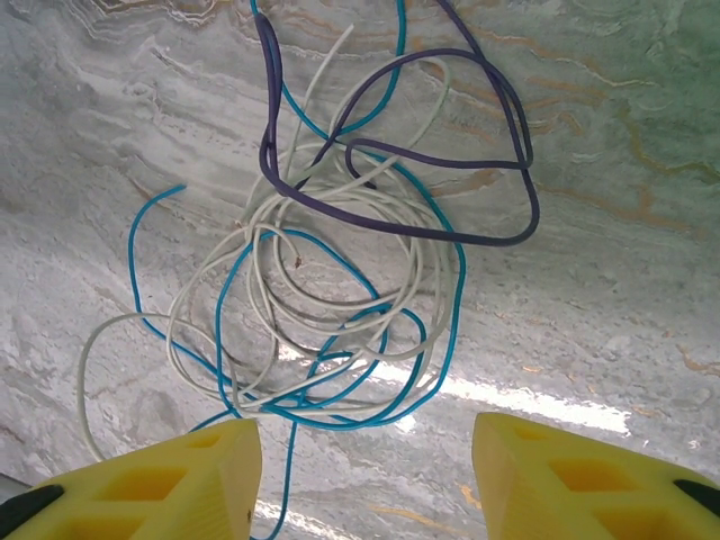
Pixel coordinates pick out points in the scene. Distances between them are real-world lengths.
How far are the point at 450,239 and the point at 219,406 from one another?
128 mm

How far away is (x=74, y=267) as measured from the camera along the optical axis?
0.216 metres

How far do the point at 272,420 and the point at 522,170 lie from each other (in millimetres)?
140

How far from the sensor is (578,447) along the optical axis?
0.073m

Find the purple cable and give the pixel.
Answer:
(273, 107)

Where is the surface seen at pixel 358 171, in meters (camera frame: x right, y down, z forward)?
(-0.001, -0.035, 0.157)

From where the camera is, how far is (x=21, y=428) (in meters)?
0.253

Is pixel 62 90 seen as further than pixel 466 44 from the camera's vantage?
Yes

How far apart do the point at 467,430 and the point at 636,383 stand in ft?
0.188

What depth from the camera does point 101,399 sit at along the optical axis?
22.5cm

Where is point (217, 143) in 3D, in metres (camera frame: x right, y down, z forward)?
(-0.058, -0.051, 0.175)

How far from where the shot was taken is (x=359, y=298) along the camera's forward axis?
16.5cm

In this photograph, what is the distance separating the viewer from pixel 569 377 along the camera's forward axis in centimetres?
14.3

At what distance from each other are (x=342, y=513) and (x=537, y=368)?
10.3cm

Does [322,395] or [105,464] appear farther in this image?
[322,395]

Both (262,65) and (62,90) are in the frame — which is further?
(62,90)

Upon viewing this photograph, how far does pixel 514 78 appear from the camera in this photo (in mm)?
135

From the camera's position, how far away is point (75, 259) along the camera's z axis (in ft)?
0.704
